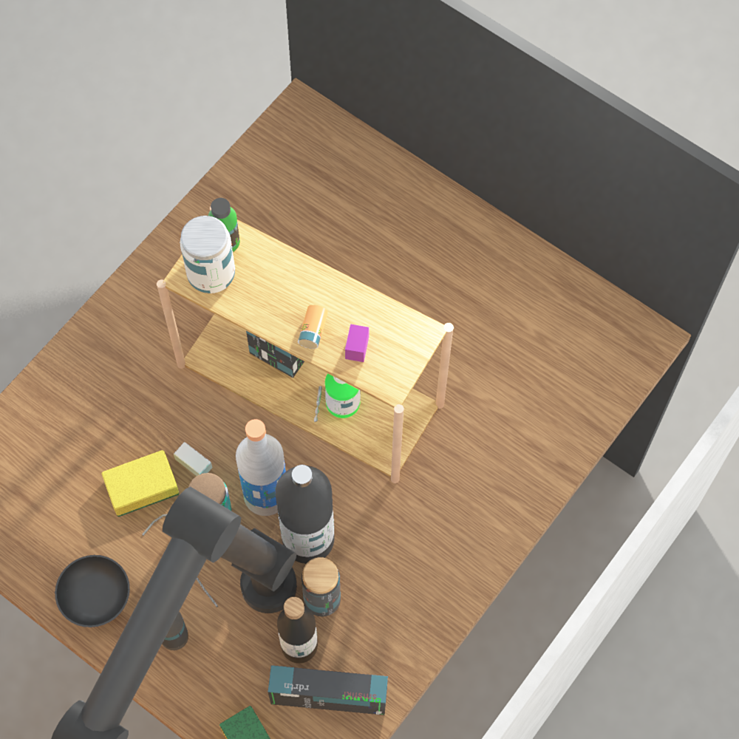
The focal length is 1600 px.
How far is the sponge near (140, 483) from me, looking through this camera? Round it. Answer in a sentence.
It's about 2.7 metres away.
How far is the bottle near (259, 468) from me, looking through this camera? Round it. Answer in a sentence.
It's about 2.5 metres away.
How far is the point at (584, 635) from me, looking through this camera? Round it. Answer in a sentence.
It's about 2.6 metres away.
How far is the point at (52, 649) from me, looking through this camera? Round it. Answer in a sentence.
It's about 3.3 metres away.
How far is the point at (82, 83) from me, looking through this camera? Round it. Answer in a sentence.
It's about 3.9 metres away.
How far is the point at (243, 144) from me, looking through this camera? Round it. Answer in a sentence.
It's about 3.0 metres away.
